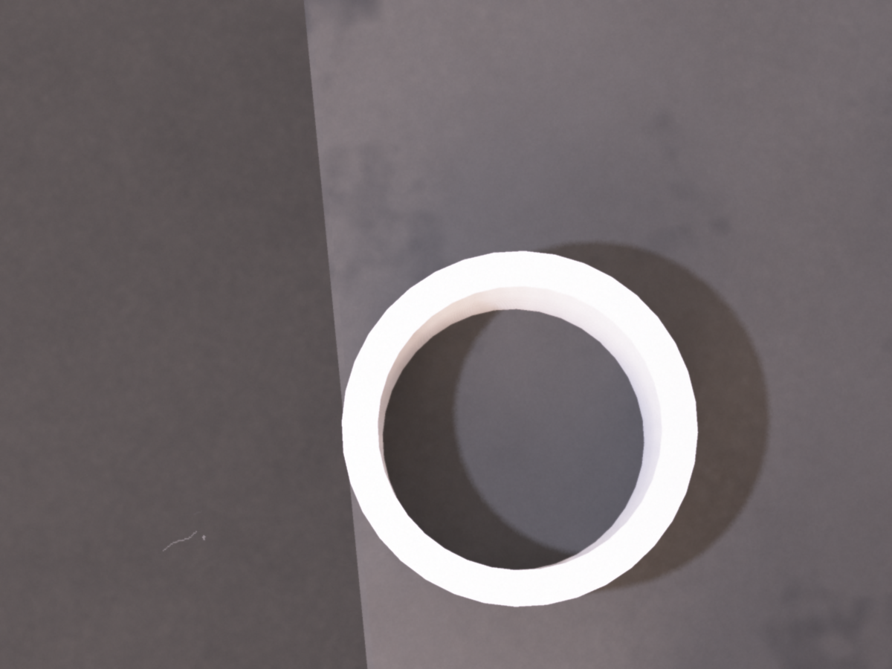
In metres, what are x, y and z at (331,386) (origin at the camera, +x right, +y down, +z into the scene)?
(-0.069, 0.031, 1.200)

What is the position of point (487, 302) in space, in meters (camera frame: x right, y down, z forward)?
(0.012, -0.009, 0.558)

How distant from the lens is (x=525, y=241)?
0.581m

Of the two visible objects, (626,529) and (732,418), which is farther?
(732,418)

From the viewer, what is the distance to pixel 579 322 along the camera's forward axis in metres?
0.570

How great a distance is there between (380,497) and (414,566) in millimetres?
20

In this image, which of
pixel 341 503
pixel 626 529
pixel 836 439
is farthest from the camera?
pixel 341 503

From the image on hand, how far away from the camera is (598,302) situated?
0.530 m

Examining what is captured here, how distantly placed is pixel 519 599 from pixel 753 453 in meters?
0.094

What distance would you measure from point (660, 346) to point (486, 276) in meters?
0.050

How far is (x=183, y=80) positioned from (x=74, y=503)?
0.879 ft

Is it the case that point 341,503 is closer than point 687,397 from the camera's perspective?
No

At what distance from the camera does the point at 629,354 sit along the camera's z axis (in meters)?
0.549

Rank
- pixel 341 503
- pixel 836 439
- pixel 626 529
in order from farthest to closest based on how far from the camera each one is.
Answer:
pixel 341 503, pixel 836 439, pixel 626 529

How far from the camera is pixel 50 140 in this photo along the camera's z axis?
1.218m

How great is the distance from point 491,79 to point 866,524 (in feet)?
0.557

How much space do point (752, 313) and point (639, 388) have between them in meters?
0.044

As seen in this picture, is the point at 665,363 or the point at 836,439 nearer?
the point at 665,363

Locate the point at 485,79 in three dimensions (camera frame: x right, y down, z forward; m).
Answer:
(0.012, -0.076, 0.587)

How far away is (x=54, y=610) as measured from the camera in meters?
1.184

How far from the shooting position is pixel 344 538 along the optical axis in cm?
118.9

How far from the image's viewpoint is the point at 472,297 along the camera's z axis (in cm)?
53.9

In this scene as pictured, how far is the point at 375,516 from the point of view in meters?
0.524
